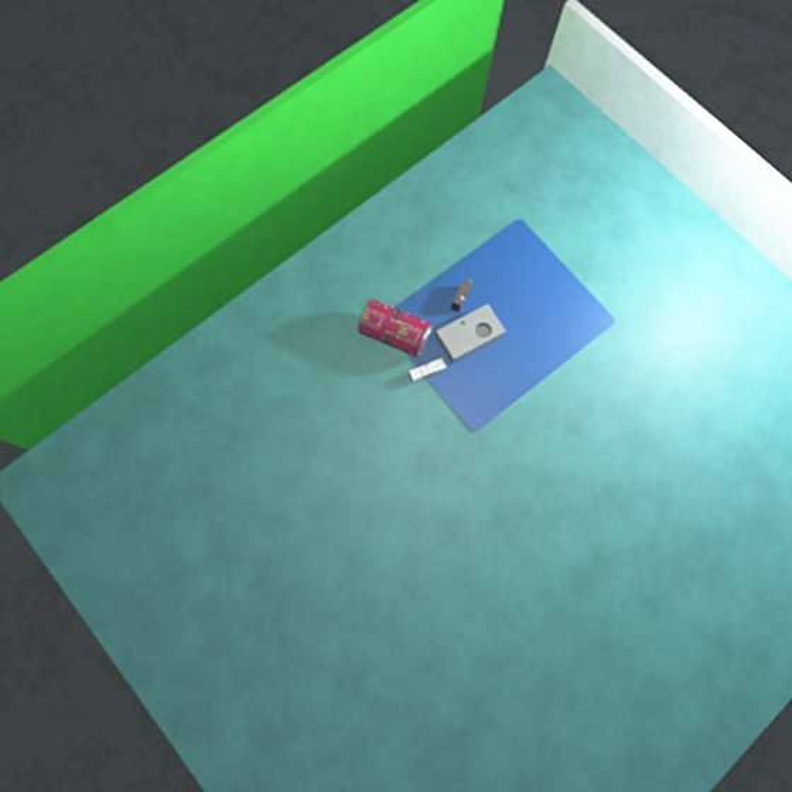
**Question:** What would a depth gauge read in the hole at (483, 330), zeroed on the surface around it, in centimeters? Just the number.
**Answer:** 1.7

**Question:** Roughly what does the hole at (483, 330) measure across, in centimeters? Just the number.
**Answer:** 3.0

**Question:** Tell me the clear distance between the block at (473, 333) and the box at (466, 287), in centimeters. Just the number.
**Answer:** 2.0

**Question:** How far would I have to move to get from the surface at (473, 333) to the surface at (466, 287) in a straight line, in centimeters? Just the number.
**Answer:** 8.8

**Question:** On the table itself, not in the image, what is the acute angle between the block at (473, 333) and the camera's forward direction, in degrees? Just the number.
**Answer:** 56

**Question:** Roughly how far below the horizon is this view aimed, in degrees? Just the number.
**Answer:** 74

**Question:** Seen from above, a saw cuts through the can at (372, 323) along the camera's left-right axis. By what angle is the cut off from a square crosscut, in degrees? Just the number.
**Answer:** 71

